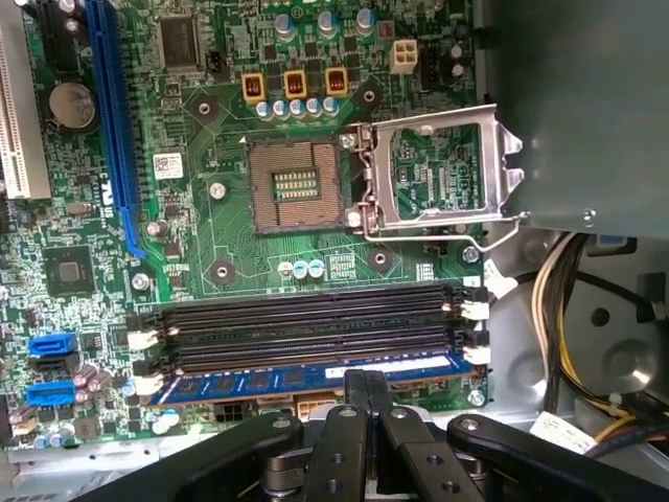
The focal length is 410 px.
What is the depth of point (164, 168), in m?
0.190
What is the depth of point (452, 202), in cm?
19.5
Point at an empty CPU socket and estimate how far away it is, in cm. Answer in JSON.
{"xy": [297, 185], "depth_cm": 19.2}
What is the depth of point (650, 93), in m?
0.102
